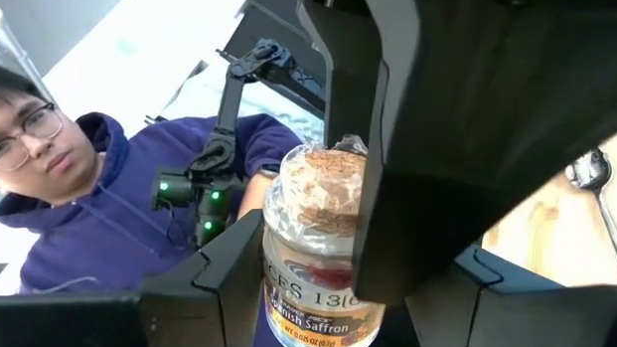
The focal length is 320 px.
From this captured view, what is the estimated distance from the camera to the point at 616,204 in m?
0.324

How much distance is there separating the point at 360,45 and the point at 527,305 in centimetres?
9.0

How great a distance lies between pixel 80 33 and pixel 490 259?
2910 mm

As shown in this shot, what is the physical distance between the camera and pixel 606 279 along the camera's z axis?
30.0 centimetres

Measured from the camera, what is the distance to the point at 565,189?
0.378 m

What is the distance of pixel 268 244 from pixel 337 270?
0.020 meters

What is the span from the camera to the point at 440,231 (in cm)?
6.3

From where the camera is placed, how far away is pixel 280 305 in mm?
87

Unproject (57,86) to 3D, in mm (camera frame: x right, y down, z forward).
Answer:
(-1700, -591, 2135)

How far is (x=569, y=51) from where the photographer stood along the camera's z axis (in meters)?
0.043

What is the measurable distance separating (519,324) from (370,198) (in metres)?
0.031

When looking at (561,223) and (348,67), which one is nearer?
(348,67)

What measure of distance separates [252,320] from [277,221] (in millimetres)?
27

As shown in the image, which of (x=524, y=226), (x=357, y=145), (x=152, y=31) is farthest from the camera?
(x=152, y=31)

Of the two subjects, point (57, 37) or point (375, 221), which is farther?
point (57, 37)

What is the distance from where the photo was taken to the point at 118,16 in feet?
7.858

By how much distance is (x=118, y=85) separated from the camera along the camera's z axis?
2.236 m

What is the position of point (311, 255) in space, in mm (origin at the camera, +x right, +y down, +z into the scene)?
(1, 19, 76)

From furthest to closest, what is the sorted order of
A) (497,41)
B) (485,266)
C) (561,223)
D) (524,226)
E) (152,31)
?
(152,31) → (524,226) → (561,223) → (485,266) → (497,41)

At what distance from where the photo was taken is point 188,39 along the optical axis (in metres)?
2.497

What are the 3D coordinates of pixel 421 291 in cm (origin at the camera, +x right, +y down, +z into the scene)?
(2.8, 2.9, 8.1)

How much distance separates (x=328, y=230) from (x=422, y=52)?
0.153 ft

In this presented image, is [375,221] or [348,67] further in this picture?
[348,67]
